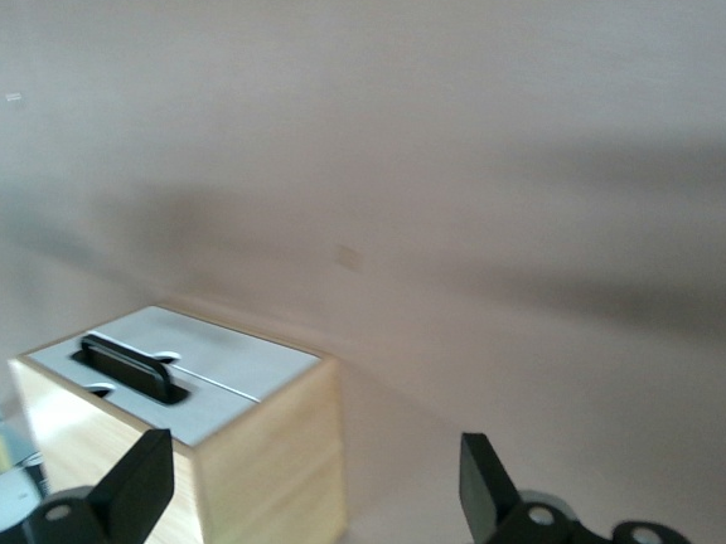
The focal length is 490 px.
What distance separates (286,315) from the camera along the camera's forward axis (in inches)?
23.36

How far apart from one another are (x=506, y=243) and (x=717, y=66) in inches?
7.11

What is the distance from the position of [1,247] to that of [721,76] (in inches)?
50.78

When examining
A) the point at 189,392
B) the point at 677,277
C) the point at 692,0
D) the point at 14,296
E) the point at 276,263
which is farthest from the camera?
the point at 14,296

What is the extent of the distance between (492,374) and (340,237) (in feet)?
0.66

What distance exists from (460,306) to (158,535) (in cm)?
38.4

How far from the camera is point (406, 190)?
44.9 cm

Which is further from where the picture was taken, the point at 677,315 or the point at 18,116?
the point at 18,116

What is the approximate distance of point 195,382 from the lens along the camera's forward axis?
52.1 centimetres

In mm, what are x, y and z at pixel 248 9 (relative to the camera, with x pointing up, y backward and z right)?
(268, -489, -116)

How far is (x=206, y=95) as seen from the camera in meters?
0.56

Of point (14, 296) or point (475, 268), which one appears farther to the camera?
point (14, 296)

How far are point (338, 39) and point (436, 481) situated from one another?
0.46 meters

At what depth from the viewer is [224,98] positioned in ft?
1.79

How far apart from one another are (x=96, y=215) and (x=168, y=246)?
0.19 meters

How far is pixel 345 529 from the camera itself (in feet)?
2.13

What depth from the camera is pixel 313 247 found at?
1.757ft

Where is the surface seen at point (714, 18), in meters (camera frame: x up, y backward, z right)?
(0.154, -0.294, 0.212)

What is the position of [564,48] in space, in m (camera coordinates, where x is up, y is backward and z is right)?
(0.159, -0.344, 0.142)

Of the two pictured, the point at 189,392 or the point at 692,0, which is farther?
the point at 189,392

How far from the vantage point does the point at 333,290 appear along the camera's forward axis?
1.763 ft

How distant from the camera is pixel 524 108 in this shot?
0.37 meters

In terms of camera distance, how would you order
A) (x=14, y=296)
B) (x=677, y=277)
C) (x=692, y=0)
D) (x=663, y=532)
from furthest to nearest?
(x=14, y=296), (x=677, y=277), (x=692, y=0), (x=663, y=532)
